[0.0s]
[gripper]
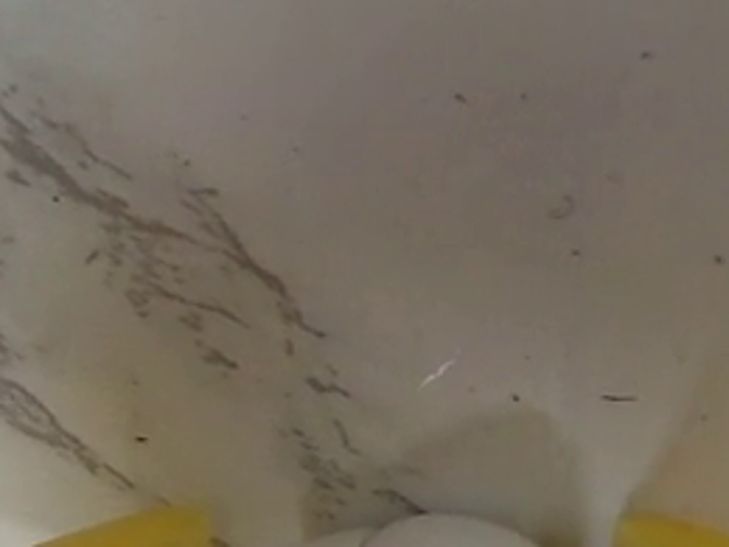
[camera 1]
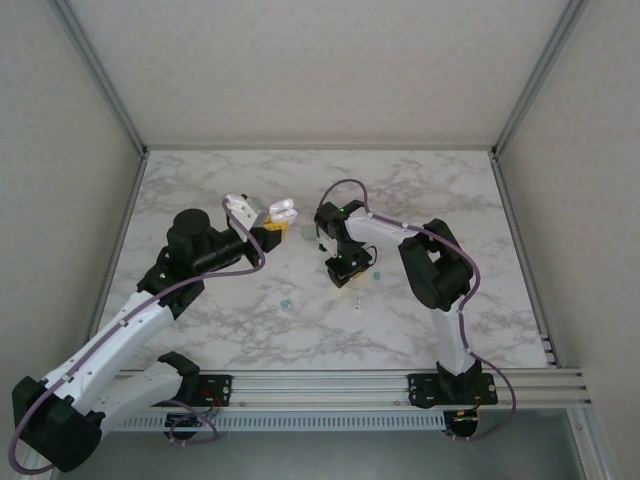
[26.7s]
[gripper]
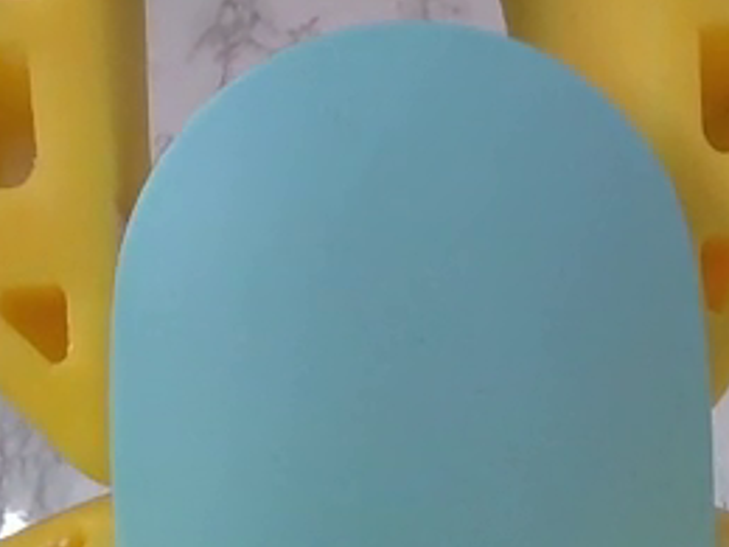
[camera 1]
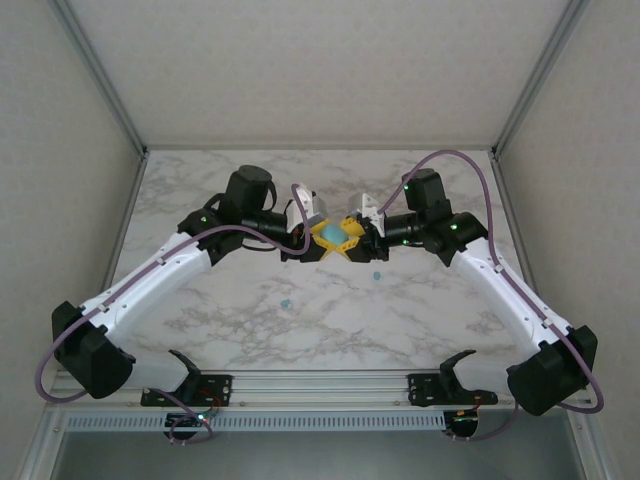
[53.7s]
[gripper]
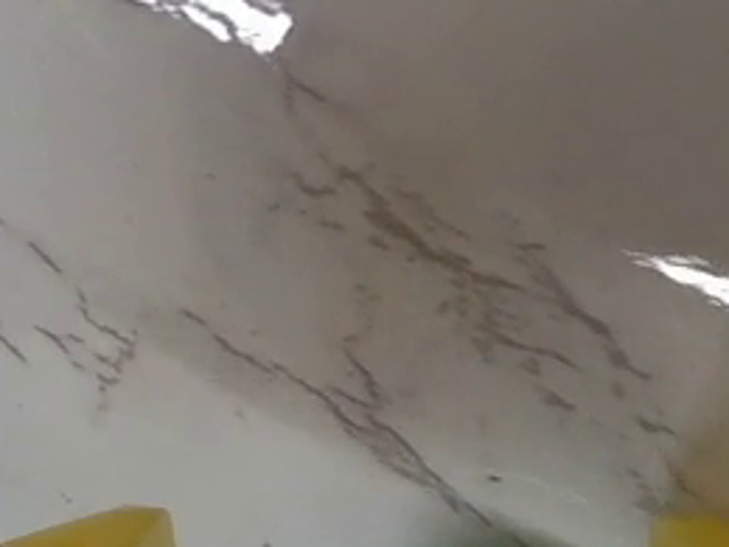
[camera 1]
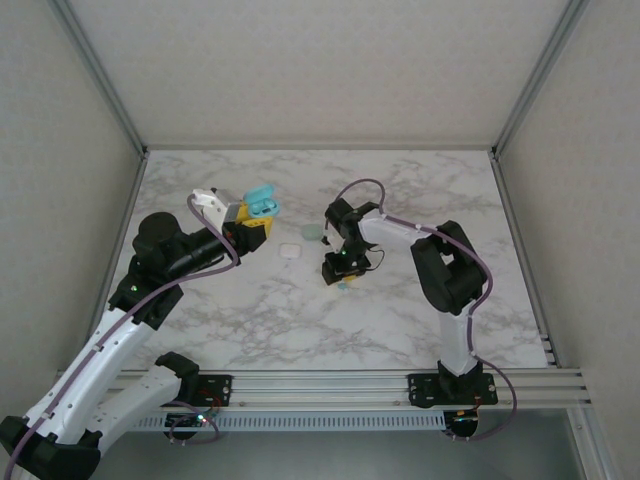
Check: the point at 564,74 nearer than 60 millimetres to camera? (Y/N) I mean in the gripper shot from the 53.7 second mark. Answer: N
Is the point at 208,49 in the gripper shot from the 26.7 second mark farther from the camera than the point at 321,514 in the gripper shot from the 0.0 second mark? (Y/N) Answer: Y
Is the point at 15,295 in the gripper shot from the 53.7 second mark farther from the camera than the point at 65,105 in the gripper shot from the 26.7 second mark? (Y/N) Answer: Y
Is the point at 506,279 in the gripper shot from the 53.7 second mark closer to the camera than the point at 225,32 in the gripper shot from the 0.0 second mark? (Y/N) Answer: N
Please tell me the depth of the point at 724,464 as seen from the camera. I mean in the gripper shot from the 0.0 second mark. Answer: ~86 millimetres
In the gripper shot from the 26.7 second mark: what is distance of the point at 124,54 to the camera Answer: ~88 millimetres
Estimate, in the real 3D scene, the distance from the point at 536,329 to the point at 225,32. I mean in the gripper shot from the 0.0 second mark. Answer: ~31 millimetres
